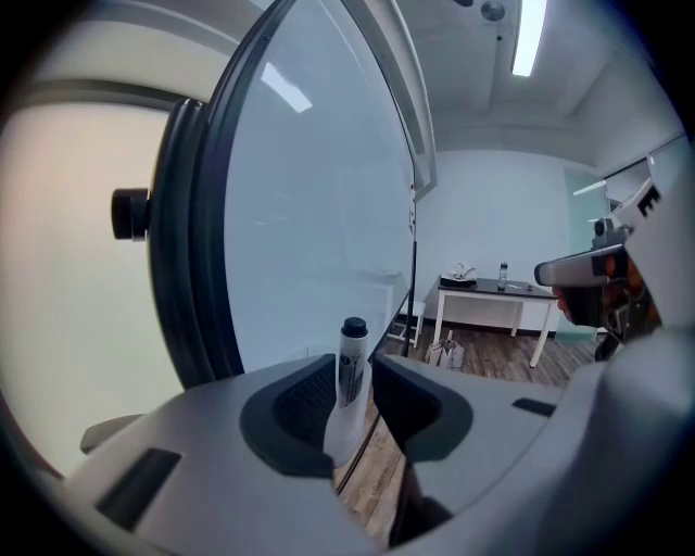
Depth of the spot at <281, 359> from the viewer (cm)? 12.4 cm
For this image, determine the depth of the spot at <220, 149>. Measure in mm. 62 mm
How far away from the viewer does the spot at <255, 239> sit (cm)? 9.9 cm
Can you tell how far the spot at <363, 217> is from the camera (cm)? 26.4 cm
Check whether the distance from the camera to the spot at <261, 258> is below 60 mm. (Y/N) N
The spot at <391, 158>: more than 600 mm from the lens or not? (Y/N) N
